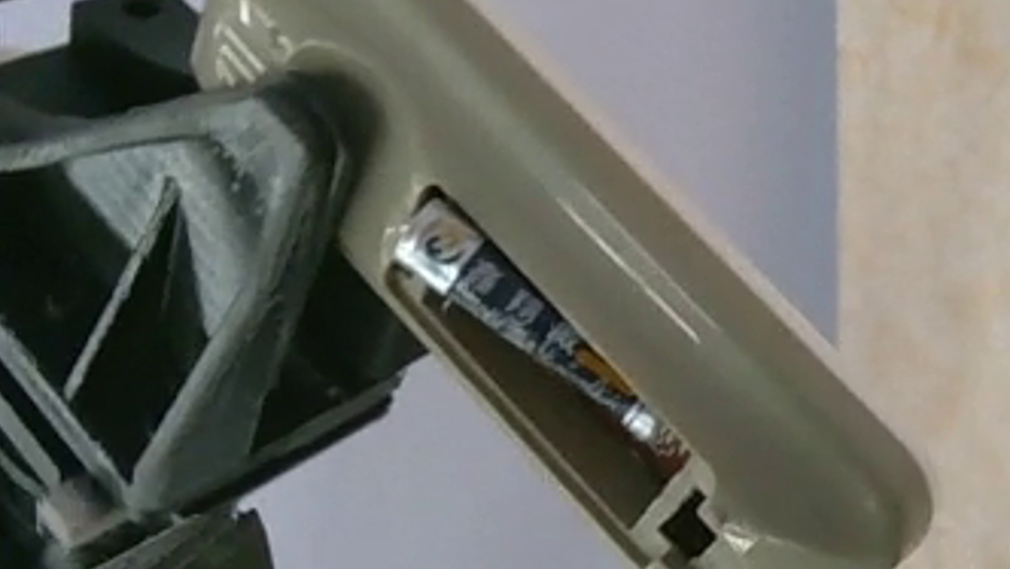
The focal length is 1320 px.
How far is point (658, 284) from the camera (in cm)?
16.0
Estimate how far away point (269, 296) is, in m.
0.194
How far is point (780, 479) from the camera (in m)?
0.158
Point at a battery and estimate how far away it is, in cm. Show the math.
Position in the image: (457, 266)
Edges: (408, 220), (674, 456)
Span in pixels = sqrt((674 - 408)**2 + (456 - 220)**2) = 356 px
Actual span ~ 4.8 cm
Depth = focal length * actual span / span in pixels = 1320 * 4.8 / 356 = 17.8 cm
